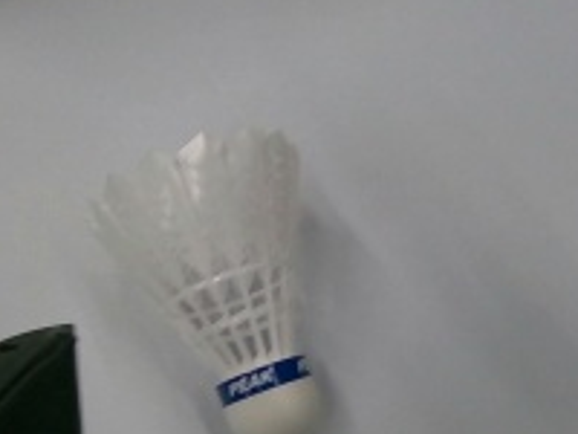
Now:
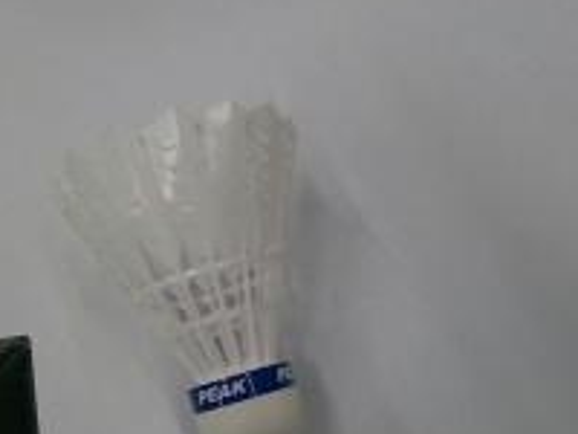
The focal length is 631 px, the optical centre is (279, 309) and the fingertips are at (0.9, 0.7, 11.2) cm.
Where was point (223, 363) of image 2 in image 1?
[251, 356]
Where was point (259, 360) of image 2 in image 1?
[281, 353]
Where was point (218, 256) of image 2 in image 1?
[243, 261]
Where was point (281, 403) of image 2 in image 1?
[302, 392]
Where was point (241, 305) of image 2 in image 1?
[264, 305]
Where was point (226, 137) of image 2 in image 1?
[247, 158]
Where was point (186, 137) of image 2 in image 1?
[213, 159]
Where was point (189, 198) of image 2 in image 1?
[217, 211]
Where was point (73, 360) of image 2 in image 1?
[100, 371]
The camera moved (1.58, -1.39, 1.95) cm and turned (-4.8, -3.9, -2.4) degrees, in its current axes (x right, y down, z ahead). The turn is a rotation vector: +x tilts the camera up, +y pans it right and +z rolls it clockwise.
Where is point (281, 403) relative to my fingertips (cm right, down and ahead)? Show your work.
Same point in image 1: (302, 392)
Lens distortion: small
Corrected for the turn = (302, 392) rotated by (4.8, 3.9, 2.4) degrees = (342, 341)
Disparity in y = 341 - 403 = -62 px
Pixels from centre = 341 - 309 = 32 px
Depth = (focal length * move down - pixels from centre * move ahead) / disparity = (631 * (-1.39) - 32 * 1.95) / (-62) = (-877.09 - 62.4) / (-62) = -939.49 / (-62) = 15.2 cm
Right of the camera = (x - centre x) * depth / focal length = (281 - 279) * 15.2 / 631 = 0.0 cm
Down from the camera = (y - centre y) * depth / focal length = (403 - 309) * 15.2 / 631 = 2.3 cm
Offset = (right, down, depth) - fingertips = (0.0, 2.3, 15.2) - (0.9, 0.7, 11.2) = (-0.9, 1.6, 4.0) cm
Between the fingers? no
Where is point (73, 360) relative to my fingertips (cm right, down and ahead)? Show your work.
Same point in image 1: (100, 371)
Lens distortion: small
Corrected for the turn = (100, 371) rotated by (4.8, 3.9, 2.4) degrees = (145, 311)
Disparity in x = 145 - 73 = 72 px
Pixels from centre = 145 - 279 = -134 px
Depth = (focal length * move right - pixels from centre * move ahead) / disparity = (631 * 1.58 - (-134) * 1.95) / 72 = (996.98 - (-261.3)) / 72 = 1258.28 / 72 = 17.5 cm
Right of the camera = (x - centre x) * depth / focal length = (73 - 279) * 17.5 / 631 = -5.7 cm
Down from the camera = (y - centre y) * depth / focal length = (360 - 309) * 17.5 / 631 = 1.4 cm
Offset = (right, down, depth) - fingertips = (-5.7, 1.4, 17.5) - (0.9, 0.7, 11.2) = (-6.6, 0.7, 6.3) cm
Between the fingers? no
